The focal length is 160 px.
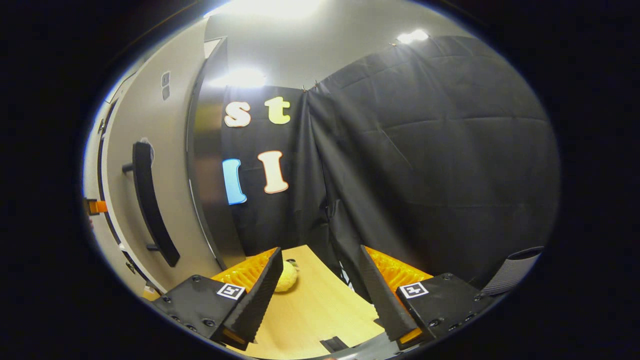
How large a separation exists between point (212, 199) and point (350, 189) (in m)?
0.70

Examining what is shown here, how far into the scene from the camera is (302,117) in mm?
1160

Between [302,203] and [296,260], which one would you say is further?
[302,203]

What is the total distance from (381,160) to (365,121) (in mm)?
257

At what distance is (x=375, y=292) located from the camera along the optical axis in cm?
8.0

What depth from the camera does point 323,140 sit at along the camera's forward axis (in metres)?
1.04

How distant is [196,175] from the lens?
0.26 metres

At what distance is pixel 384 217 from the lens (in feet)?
2.34

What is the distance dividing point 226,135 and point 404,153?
3.284 ft

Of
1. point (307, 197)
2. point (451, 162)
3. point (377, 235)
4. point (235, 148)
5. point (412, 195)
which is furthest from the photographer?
point (307, 197)

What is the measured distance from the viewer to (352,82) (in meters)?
0.78

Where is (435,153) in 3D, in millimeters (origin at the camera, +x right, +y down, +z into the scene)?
(440, -133, 483)

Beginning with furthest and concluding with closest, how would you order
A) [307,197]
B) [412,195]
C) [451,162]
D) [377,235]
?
[307,197], [377,235], [412,195], [451,162]

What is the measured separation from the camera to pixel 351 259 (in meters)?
0.87

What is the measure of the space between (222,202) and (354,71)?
1.07m

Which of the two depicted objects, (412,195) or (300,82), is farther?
(300,82)

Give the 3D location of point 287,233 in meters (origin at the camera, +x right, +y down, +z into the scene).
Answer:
(-0.237, 0.403, 1.058)

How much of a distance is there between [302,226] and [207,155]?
894 mm

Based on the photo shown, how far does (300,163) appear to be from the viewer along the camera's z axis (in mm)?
1120

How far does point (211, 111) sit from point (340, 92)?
81.3 cm

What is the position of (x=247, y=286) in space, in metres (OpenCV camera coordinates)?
(-0.046, 0.073, 0.071)

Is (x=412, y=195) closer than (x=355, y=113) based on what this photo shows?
Yes

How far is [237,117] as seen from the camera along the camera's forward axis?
875 millimetres
